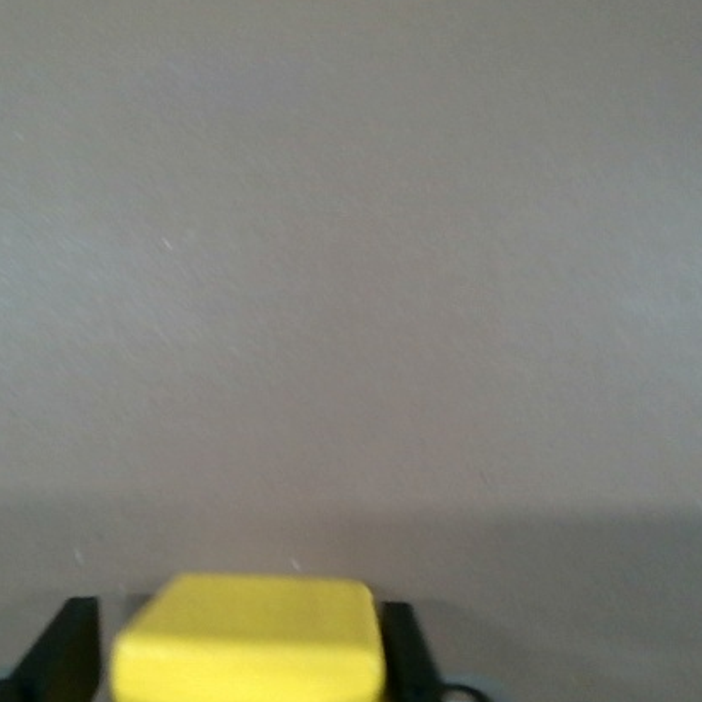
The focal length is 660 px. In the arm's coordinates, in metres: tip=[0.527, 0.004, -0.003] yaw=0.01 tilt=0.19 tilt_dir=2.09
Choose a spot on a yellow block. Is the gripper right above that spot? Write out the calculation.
Yellow block: at (251, 678)
Going straight down, the gripper lands at: (243, 632)
Offset right in the picture ~ 0.009 m
Offset up in the picture ~ 0.008 m, ignoring height (the point only appears below the landing spot because of the viewpoint)
Picture right, in the arm's axes = (cos(yaw), sin(yaw)) = (cos(0.01), sin(0.01)) = (1.000, 0.010)
Picture up, in the arm's axes = (-sin(yaw), cos(yaw)) = (-0.010, 1.000)
Move = offset right * picture right + offset up * picture up = 0.009 * (1.000, 0.010) + 0.008 * (-0.010, 1.000) = (0.009, 0.008) m
Goal = tip + move = (0.527, 0.004) + (0.009, 0.008) = (0.536, 0.012) m
Length of the move = sqrt(0.009**2 + 0.008**2) = 0.012 m
Lined up (within 0.02 m)? 0.012 < 0.02, so yes
